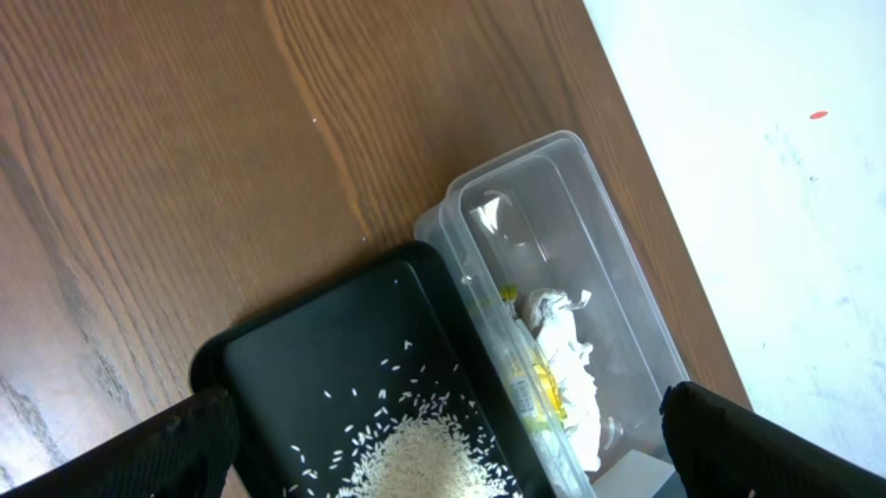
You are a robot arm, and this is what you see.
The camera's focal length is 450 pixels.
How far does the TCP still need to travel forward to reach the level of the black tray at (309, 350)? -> 7.8 inches from the fingertips.
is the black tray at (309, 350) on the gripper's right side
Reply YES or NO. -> NO
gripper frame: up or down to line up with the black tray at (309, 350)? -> Shift down.
